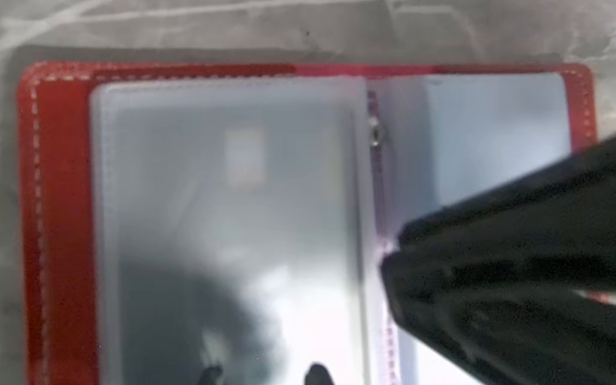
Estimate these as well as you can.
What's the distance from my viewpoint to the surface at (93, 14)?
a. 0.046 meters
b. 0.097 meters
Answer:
b.
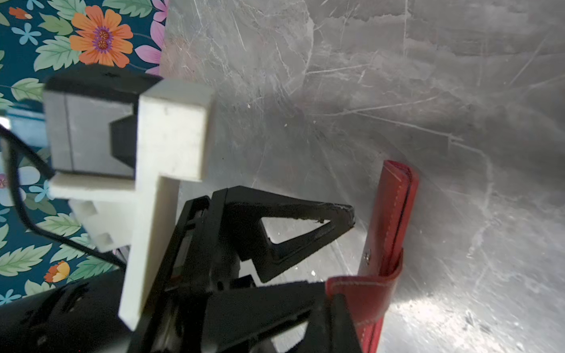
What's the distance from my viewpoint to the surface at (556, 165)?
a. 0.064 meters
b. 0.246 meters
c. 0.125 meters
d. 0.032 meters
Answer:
c.
